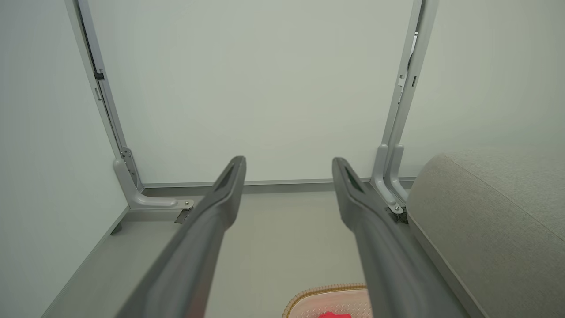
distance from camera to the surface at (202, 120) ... 74 cm.
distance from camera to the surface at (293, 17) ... 63 cm.
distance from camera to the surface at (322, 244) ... 70 cm.
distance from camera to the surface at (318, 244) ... 70 cm.
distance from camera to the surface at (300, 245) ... 69 cm.
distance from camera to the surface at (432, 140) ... 86 cm.
